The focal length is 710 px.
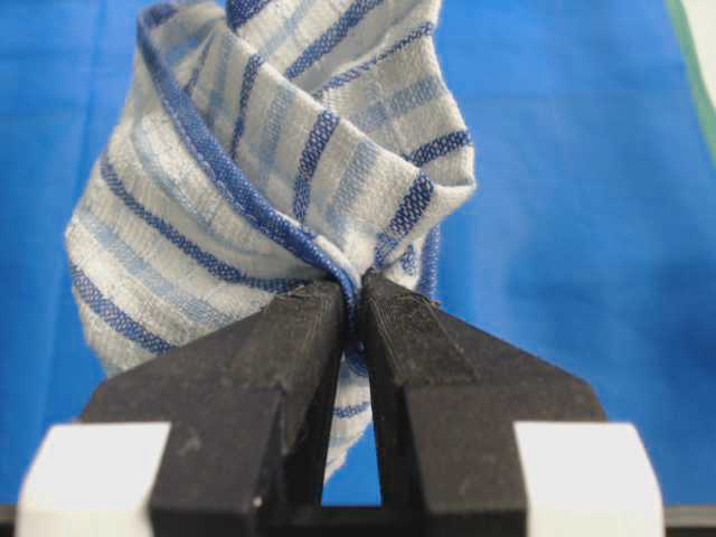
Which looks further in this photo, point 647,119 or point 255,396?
point 647,119

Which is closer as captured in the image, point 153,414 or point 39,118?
point 153,414

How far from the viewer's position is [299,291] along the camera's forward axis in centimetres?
14.6

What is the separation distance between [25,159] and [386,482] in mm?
562

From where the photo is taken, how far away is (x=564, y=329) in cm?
53.3

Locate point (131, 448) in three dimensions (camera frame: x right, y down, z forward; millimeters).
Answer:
(-22, 19, 73)

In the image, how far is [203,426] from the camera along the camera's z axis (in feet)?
0.286

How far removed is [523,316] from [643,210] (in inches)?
5.77

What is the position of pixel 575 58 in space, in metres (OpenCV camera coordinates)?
(0.216, -0.192, 0.665)

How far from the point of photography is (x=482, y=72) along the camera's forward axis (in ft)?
2.148

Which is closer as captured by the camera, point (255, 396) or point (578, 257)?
point (255, 396)

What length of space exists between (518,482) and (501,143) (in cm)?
56.9

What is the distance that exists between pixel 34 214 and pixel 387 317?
0.517m

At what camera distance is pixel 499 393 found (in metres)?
0.091

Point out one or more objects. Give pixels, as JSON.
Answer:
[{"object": "towel", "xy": [269, 168]}]

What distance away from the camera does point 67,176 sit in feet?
1.928

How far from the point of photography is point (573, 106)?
0.637 m

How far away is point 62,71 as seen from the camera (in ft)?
2.106
